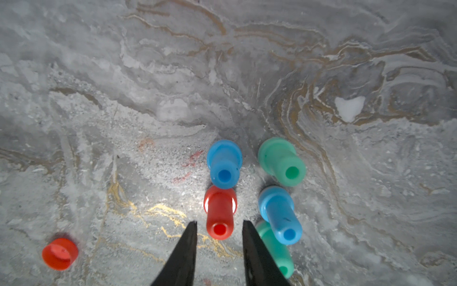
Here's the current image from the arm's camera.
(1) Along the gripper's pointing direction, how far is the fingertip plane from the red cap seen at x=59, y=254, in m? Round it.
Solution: 0.02 meters
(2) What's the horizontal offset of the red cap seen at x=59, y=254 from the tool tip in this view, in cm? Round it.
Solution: Left by 15 centimeters
